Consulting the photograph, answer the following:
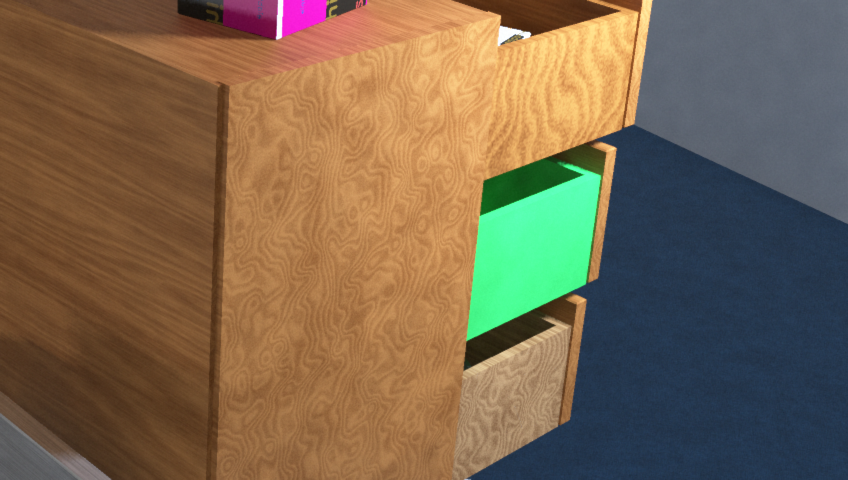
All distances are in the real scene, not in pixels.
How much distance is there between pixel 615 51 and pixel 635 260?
2.64m

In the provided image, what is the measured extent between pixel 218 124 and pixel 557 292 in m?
0.39

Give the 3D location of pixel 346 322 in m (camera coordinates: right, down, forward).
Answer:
(-0.045, 0.048, 0.927)

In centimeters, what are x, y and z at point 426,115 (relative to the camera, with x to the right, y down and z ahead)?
(0.1, -7.2, 91.8)

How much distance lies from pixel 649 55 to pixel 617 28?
11.153ft

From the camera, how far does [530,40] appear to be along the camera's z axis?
3.292ft

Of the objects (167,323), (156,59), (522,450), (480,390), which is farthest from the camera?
(522,450)

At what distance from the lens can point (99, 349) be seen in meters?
0.92

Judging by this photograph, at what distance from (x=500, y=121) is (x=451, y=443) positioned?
0.718ft

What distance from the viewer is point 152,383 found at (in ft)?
2.94

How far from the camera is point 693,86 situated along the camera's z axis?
169.49 inches

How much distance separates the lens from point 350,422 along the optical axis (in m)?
0.96

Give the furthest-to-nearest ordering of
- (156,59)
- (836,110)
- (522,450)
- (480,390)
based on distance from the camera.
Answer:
(836,110) > (522,450) > (480,390) > (156,59)

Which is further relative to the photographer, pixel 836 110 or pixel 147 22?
pixel 836 110

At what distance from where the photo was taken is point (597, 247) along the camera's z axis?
3.753ft

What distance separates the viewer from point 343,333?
0.93m

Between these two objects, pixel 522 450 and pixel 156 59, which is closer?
pixel 156 59

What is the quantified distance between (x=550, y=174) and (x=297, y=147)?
1.095 ft

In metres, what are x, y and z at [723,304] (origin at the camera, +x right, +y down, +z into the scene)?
(0.660, 0.142, 3.511)

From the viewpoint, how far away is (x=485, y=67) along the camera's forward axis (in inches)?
37.20

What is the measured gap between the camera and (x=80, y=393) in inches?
37.43

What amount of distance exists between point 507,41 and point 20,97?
0.31 metres
